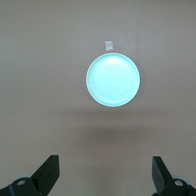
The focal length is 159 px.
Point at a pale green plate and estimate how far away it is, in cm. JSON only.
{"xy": [112, 80], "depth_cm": 55.9}
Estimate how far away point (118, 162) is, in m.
0.609
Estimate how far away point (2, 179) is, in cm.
62.8
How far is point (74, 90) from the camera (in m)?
0.569
